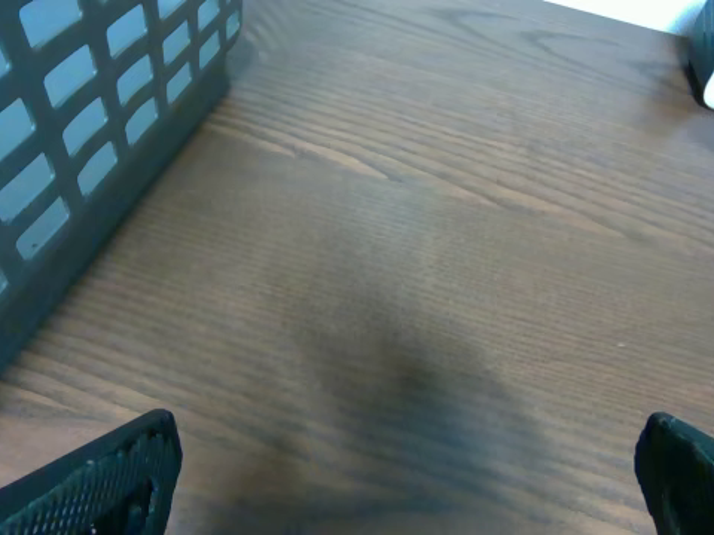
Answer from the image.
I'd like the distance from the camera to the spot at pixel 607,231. roughly 29.3 cm
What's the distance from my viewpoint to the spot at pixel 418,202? roughly 29.1 cm
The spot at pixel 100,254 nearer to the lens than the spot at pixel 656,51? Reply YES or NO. YES
